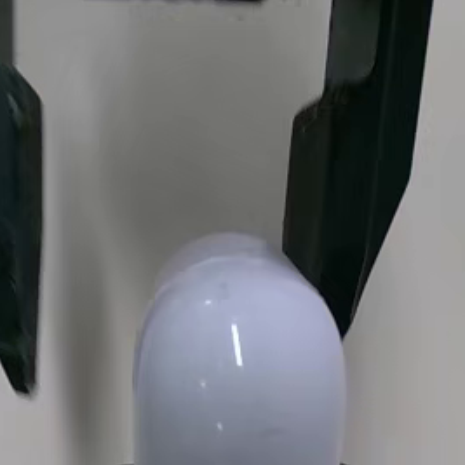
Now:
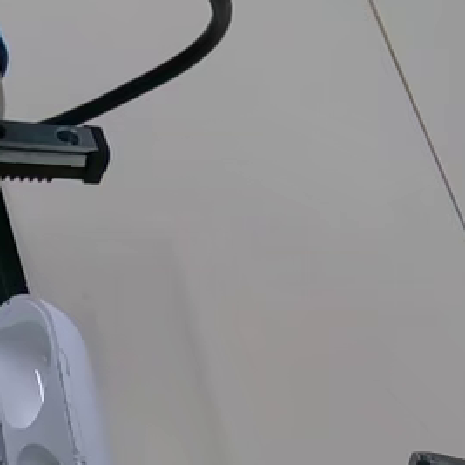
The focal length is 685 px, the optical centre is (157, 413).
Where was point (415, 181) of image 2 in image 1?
out of view
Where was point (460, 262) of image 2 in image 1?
out of view
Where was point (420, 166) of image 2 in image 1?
out of view
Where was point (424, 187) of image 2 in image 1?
out of view
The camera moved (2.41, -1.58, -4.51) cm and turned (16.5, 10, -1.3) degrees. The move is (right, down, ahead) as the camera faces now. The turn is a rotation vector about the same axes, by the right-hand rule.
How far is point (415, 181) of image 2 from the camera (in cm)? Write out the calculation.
Same point in image 1: out of view, so can't triangulate
Estimated depth ≈ 39.0 cm
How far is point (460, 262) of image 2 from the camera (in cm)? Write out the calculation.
Same point in image 1: out of view, so can't triangulate
Estimated depth ≈ 36.7 cm
